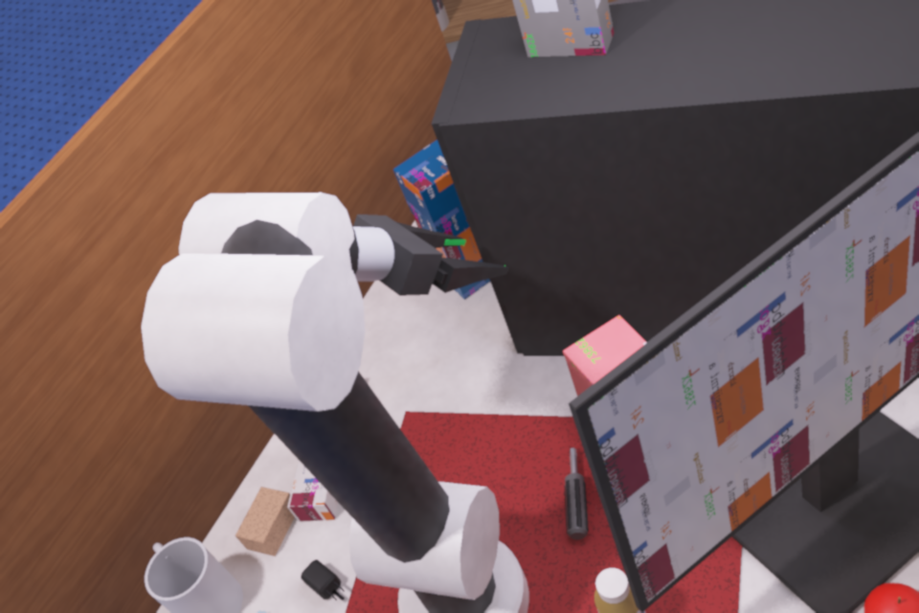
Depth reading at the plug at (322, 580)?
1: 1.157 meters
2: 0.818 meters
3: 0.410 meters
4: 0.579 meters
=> 1
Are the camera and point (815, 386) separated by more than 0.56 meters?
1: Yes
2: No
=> 1
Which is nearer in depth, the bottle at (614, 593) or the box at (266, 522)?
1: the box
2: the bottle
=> 2
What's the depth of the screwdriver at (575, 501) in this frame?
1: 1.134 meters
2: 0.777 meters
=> 1
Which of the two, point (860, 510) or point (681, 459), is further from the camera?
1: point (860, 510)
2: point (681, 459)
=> 1
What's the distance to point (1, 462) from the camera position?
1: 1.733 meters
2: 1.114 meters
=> 2
